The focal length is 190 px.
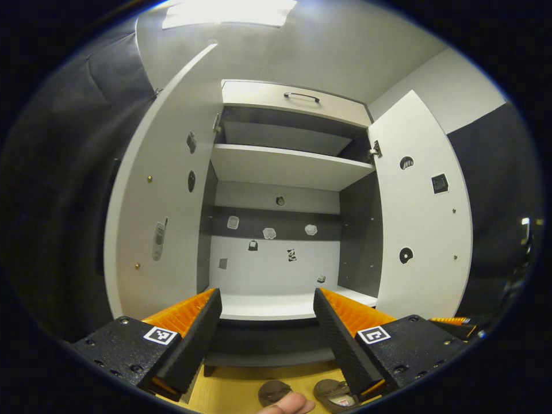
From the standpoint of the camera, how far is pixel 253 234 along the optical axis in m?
0.623

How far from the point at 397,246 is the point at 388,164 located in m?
0.239

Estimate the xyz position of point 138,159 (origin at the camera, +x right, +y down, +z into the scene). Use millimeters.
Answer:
(-115, -46, 118)

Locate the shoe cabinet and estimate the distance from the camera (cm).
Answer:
[280,229], 64.1 cm

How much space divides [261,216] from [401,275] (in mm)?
484

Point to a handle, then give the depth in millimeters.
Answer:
(299, 95), 486 millimeters

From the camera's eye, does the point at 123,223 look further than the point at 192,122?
No

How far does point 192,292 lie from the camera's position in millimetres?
283

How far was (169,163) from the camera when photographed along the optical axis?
0.186 meters

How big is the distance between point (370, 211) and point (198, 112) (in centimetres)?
51.6

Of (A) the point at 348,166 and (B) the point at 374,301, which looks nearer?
(B) the point at 374,301

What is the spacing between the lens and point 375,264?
437mm

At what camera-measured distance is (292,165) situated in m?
0.511

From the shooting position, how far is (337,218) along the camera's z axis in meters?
0.685

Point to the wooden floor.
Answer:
(227,391)

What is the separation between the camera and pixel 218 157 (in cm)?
47.1

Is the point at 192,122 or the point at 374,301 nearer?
the point at 192,122

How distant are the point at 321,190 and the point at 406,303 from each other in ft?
1.756

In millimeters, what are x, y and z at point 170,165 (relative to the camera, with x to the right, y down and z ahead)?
(-125, -57, 189)

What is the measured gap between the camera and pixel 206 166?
373 mm

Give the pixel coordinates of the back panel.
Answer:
(273, 252)
